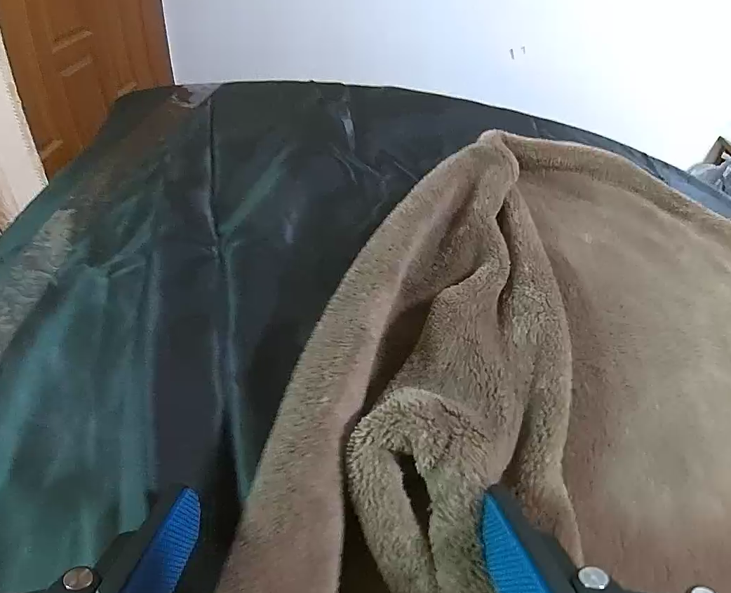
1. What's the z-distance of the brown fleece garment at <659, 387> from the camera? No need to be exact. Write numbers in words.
seven inches
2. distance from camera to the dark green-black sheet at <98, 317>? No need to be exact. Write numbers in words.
seven inches
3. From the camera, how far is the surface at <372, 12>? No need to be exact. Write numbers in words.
fifty inches
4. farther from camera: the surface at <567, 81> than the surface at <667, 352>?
yes
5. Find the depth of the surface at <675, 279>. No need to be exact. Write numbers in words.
nine inches
